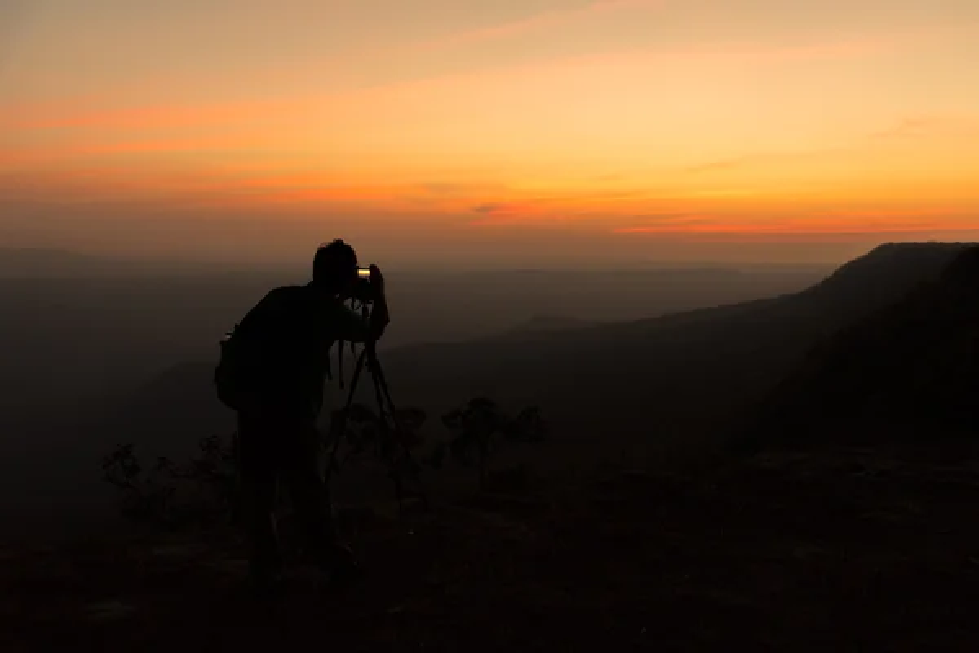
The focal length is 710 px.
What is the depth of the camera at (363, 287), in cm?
591.8
